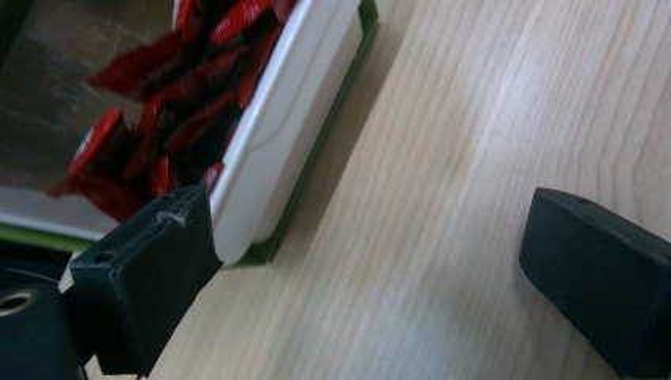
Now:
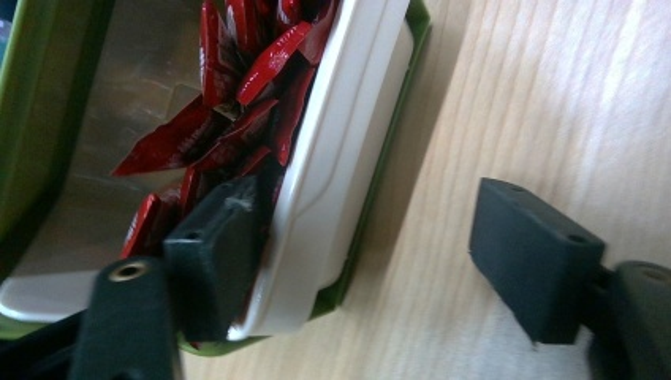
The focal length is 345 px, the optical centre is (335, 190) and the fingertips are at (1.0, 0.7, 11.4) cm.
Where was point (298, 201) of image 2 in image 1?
[252, 139]
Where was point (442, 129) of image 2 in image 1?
[378, 109]
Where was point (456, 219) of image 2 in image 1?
[382, 184]
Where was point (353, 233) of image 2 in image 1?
[291, 193]
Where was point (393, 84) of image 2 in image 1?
[341, 65]
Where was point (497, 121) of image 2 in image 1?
[422, 106]
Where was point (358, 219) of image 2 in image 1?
[297, 179]
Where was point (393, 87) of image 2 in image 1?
[341, 67]
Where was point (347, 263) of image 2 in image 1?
[281, 222]
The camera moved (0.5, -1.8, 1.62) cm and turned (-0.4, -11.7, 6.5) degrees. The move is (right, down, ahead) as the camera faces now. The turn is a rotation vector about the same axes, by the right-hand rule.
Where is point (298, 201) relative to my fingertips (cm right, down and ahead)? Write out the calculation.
Match in image 1: (252, 139)
Lens distortion: small
With the camera's turn undone = (252, 139) rotated by (0.4, 11.7, -6.5) degrees = (319, 144)
Disparity in y = 144 - 201 = -57 px
Pixels from centre = 144 - 190 = -46 px
Depth = (focal length * move down - pixels from centre * move ahead) / disparity = (345 * (-1.8) - (-46) * 1.62) / (-57) = (-621 - (-74.52)) / (-57) = -546.48 / (-57) = 9.6 cm
Right of the camera = (x - centre x) * depth / focal length = (298 - 335) * 9.6 / 345 = -1.0 cm
Down from the camera = (y - centre y) * depth / focal length = (201 - 190) * 9.6 / 345 = 0.3 cm
Offset = (right, down, depth) - fingertips = (-1.0, 0.3, 9.6) - (1.0, 0.7, 11.4) = (-2.0, -0.4, -1.8) cm
Would closing now pinch that exact spot? yes
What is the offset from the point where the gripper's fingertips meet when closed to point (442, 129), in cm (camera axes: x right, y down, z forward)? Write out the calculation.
Match in image 1: (378, 109)
Lens distortion: small
With the camera's turn undone = (378, 109) rotated by (0.4, 11.7, -6.5) degrees = (442, 94)
Disparity in y = 94 - 129 = -35 px
Pixels from centre = 94 - 190 = -96 px
Depth = (focal length * move down - pixels from centre * move ahead) / disparity = (345 * (-1.8) - (-96) * 1.62) / (-35) = (-621 - (-155.52)) / (-35) = -465.48 / (-35) = 13.3 cm
Right of the camera = (x - centre x) * depth / focal length = (442 - 335) * 13.3 / 345 = 4.1 cm
Down from the camera = (y - centre y) * depth / focal length = (129 - 190) * 13.3 / 345 = -2.4 cm
Offset = (right, down, depth) - fingertips = (4.1, -2.4, 13.3) - (1.0, 0.7, 11.4) = (3.1, -3.1, 1.9) cm
Would closing now pinch that exact spot? no
